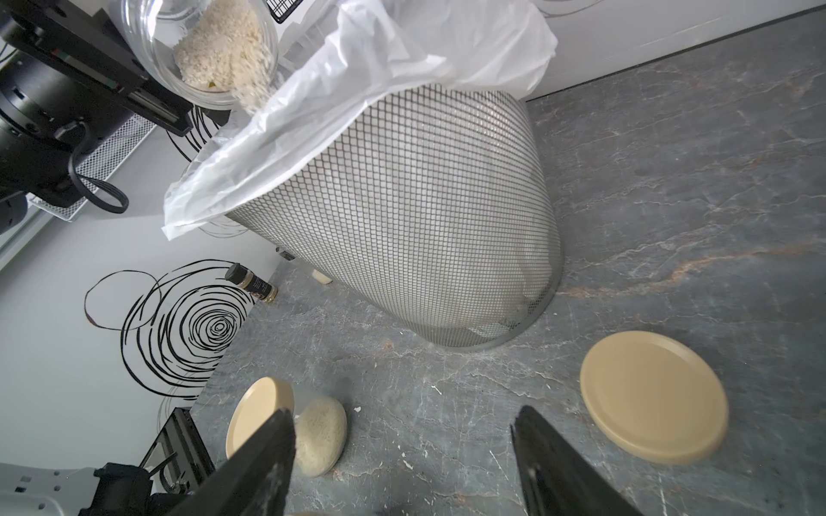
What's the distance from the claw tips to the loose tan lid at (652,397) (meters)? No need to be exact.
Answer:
0.21 metres
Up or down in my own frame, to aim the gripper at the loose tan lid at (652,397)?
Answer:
down
